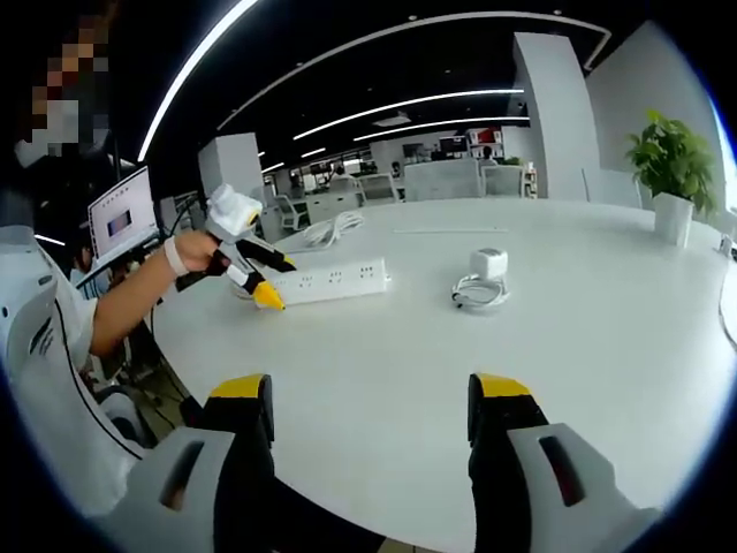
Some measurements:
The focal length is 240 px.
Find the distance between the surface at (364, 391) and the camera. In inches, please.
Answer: The surface at (364, 391) sits about 7.1 inches away.
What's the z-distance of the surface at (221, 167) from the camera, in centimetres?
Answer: Maybe 385.4 centimetres.
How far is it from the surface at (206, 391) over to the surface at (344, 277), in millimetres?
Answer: Straight line: 236 millimetres.
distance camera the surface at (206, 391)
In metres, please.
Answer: It's about 0.190 metres away.
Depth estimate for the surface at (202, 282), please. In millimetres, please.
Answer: 555 millimetres or so.
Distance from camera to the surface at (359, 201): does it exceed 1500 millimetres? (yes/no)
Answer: yes
